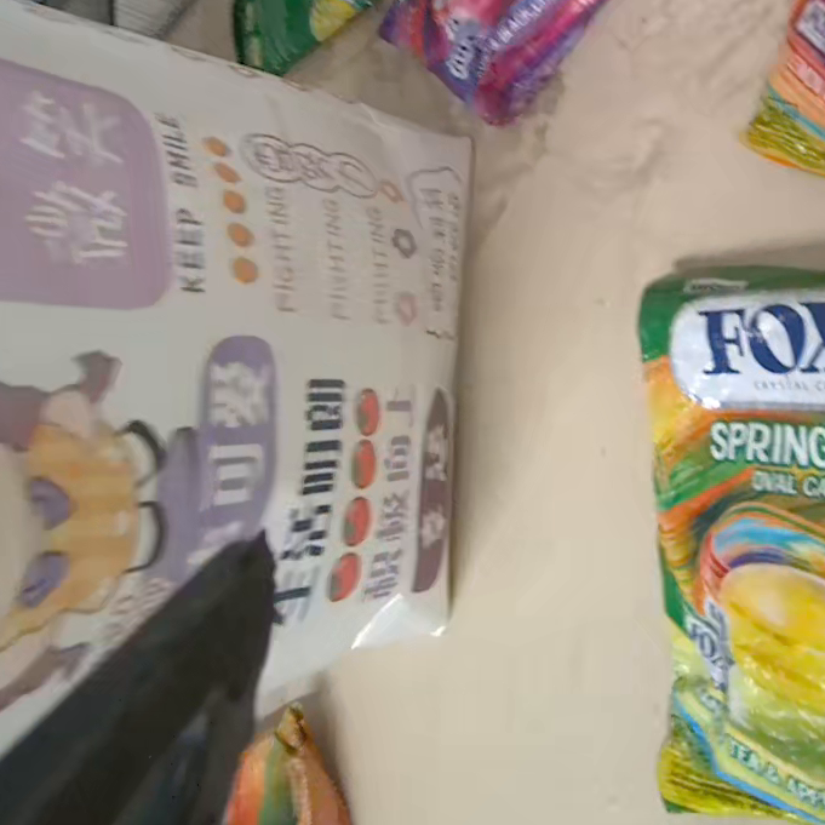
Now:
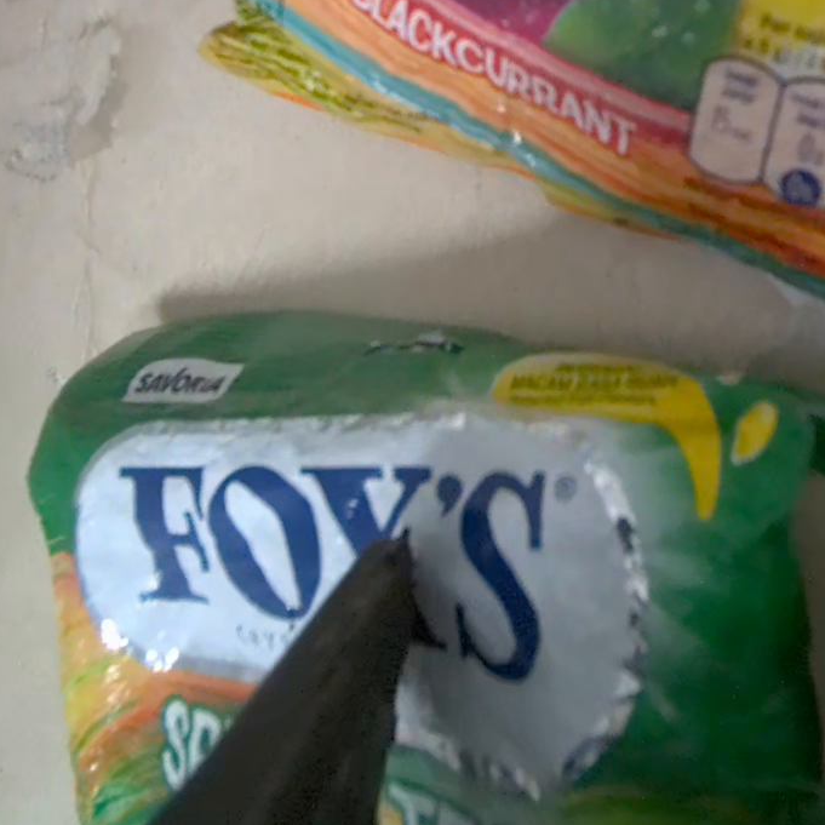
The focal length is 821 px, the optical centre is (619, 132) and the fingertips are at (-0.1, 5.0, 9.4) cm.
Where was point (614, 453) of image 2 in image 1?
out of view
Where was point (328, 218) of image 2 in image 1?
[780, 222]
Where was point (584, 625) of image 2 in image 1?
out of view
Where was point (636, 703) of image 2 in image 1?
out of view
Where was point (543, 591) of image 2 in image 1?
out of view
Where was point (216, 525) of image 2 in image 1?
[750, 332]
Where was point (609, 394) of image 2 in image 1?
out of view
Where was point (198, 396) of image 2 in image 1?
[729, 288]
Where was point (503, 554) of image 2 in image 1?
out of view
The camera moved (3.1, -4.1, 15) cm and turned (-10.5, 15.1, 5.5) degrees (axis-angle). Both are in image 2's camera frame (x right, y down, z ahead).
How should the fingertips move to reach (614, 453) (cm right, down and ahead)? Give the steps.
In image 1: out of view, so can't triangulate
Depth by eye ~ 8.6 cm
Right of the camera ~ 0.0 cm
Down from the camera ~ 3.2 cm
Offset = (right, down, depth) - fingertips = (0.0, 3.2, 8.6) - (-0.1, 5.0, 9.4) = (0.1, -1.8, -0.8) cm
Between the fingers? no
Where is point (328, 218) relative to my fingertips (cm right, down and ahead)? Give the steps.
In image 1: (780, 222)
Lens distortion: small
Without the rotation = (780, 222) rotated by (10.5, -15.1, -5.5) degrees = (562, 65)
Parallax in x = 562 - 328 = 234 px
Pixels from centre = 562 - 619 = -57 px
Depth = (focal length * move right - pixels from centre * move ahead) / parallax = (821 * 3.1 - (-57) * 15) / 234 = (2545.1 - (-855)) / 234 = 3400.1 / 234 = 14.5 cm
Right of the camera = (x - centre x) * depth / focal length = (328 - 619) * 14.5 / 821 = -5.1 cm
Down from the camera = (y - centre y) * depth / focal length = (218 - 132) * 14.5 / 821 = 1.5 cm
Offset = (right, down, depth) - fingertips = (-5.1, 1.5, 14.5) - (-0.1, 5.0, 9.4) = (-5.0, -3.5, 5.1) cm
Between the fingers? no
